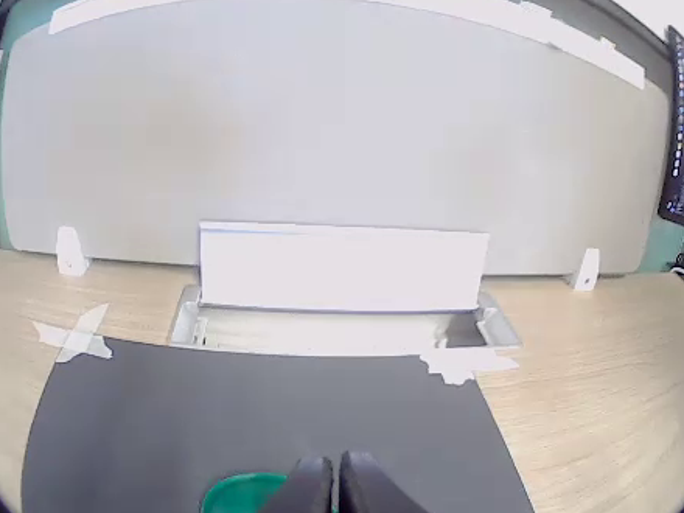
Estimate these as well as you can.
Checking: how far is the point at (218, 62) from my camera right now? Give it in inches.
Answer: Around 14.4 inches
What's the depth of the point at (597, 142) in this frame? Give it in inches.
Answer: Around 17.3 inches
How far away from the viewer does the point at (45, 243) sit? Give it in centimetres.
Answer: Around 43.4 centimetres
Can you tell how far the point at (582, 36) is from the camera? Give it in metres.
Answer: Around 0.371 metres
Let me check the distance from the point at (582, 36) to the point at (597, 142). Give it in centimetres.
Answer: Around 14.2 centimetres
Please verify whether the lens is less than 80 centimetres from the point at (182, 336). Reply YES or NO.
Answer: YES
